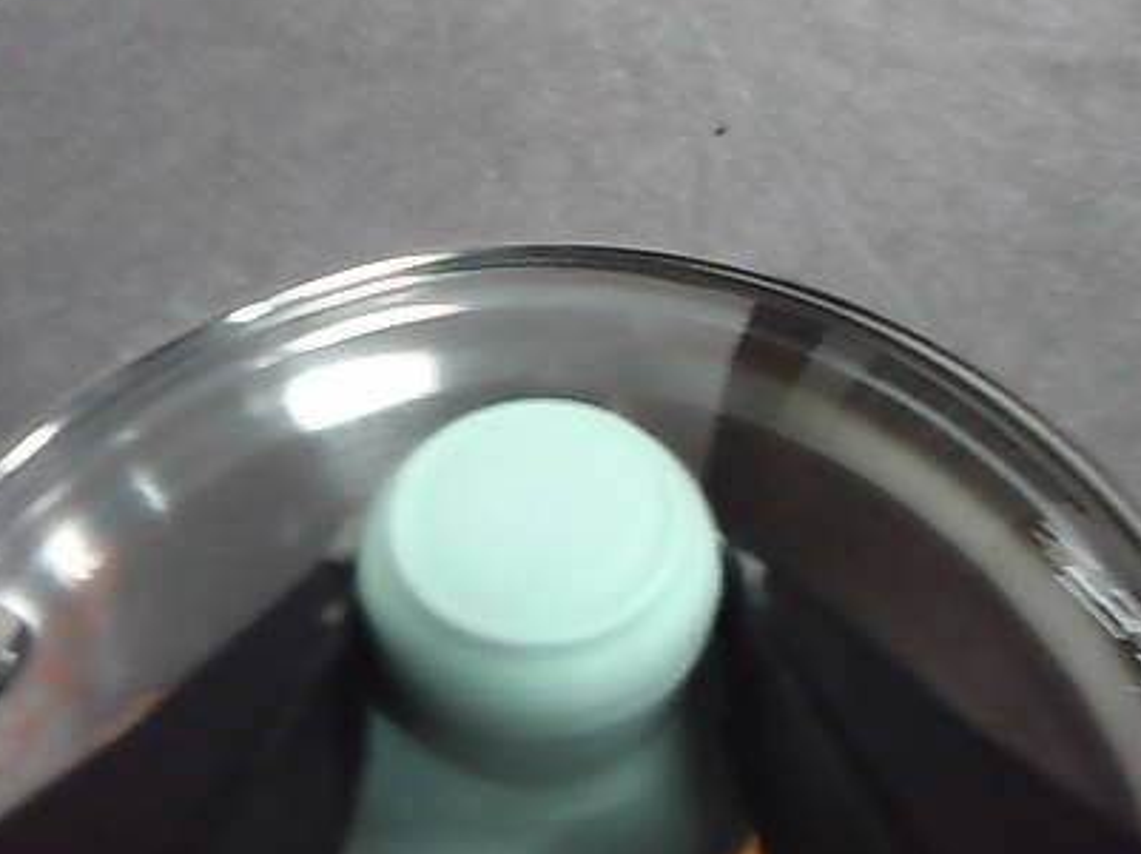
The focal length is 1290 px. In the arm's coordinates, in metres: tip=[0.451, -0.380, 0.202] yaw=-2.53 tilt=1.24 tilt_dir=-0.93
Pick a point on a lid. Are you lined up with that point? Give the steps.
Lid: at (852, 456)
Spot straight below the gripper: (557, 585)
Gap right in the image: about 0.038 m
Gap up in the image: about 0.048 m
Image right, in the arm's axes = (cos(yaw), sin(yaw)) = (cos(-2.53), sin(-2.53)) = (-0.819, -0.574)
Image up, in the arm's axes = (-sin(yaw), cos(yaw)) = (0.574, -0.819)
Move = gap right * image right + gap up * image up = 0.038 * (-0.819, -0.574) + 0.048 * (0.574, -0.819) = (-0.004, -0.061) m
New position = tip + move = (0.451, -0.380) + (-0.004, -0.061) = (0.447, -0.441) m
Distance to move = sqrt((-0.004)^2 + (-0.061)^2) = 0.061 m
Lined up (within 0.02 m)? 0.061 >= 0.02, so no
